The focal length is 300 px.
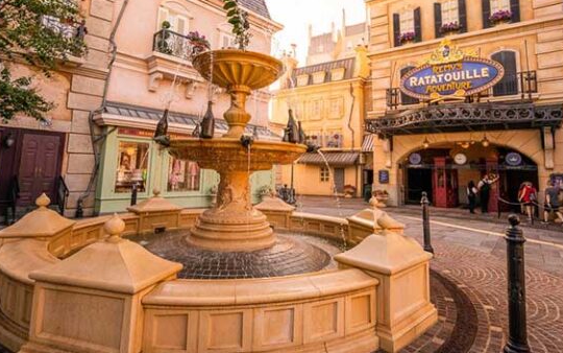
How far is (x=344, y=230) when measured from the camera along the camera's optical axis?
687cm

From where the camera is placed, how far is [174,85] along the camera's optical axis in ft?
43.8

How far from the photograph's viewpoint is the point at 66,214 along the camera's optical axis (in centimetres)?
1043

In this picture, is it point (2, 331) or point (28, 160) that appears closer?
point (2, 331)

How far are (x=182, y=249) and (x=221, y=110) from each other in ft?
39.9

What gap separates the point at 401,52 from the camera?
18.1 meters

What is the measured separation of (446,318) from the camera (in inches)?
160

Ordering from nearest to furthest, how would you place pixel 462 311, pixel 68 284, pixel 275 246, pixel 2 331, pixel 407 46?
pixel 68 284
pixel 2 331
pixel 462 311
pixel 275 246
pixel 407 46

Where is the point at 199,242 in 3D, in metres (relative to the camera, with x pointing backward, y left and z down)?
(-5.14, 1.41, 1.10)

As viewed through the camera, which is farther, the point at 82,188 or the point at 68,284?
the point at 82,188

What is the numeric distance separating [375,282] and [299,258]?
6.17 feet

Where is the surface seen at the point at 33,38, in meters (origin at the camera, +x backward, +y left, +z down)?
(-6.39, 5.73, -3.20)

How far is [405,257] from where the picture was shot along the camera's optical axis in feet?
11.4

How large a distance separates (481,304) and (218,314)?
395cm

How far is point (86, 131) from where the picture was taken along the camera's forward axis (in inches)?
431

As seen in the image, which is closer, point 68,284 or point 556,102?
point 68,284

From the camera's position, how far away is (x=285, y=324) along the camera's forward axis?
113 inches

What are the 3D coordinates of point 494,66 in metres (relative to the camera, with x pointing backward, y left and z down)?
(-13.35, -9.50, -4.99)

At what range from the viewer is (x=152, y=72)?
12.5 meters

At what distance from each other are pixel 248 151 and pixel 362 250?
2202mm

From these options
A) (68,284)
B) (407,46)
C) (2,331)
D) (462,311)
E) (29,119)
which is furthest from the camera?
(407,46)

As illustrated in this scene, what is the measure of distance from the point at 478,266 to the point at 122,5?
49.1 ft

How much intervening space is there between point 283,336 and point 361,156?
24.3 meters
